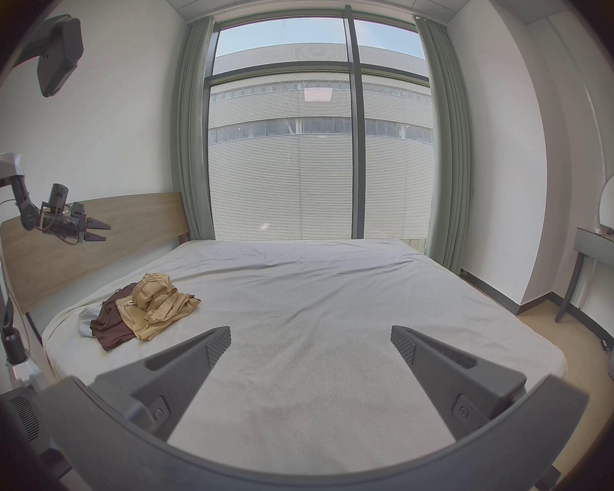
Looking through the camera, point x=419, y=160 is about 1297 millimeters away.
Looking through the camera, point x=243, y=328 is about 494 millimeters away.
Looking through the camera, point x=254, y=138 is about 1397 millimeters away.
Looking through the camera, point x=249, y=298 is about 652 millimeters away.
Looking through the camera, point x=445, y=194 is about 1219 millimeters away.
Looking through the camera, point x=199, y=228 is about 1476 millimeters away.
